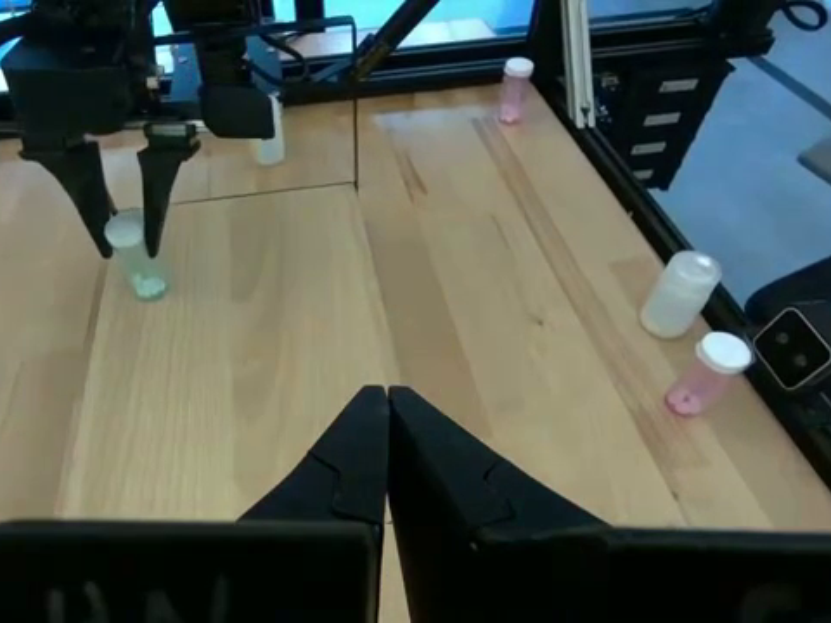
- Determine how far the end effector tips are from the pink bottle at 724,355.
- approx. 31.0 centimeters
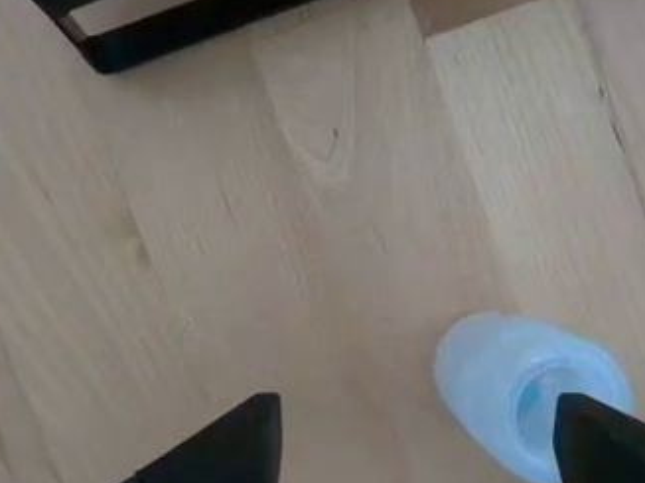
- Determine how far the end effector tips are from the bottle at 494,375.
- approx. 3.8 centimeters
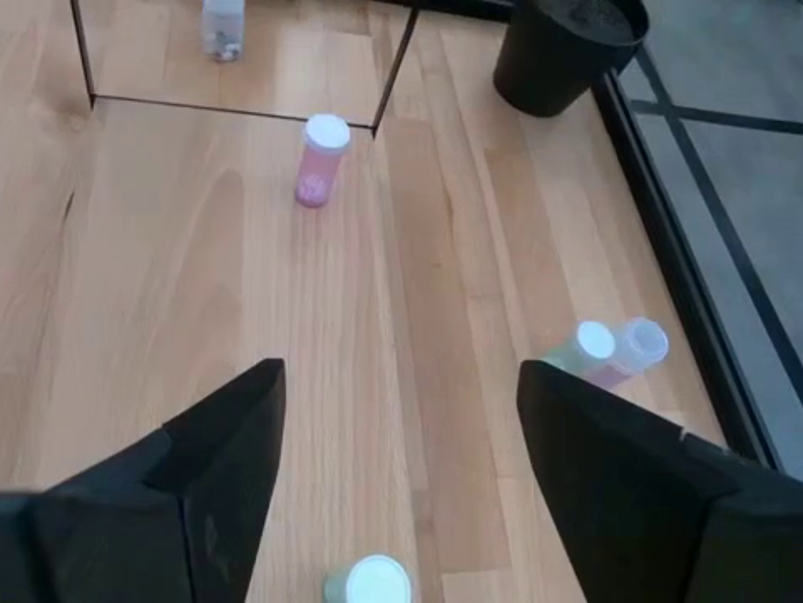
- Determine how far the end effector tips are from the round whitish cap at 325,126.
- approx. 24.2 centimeters
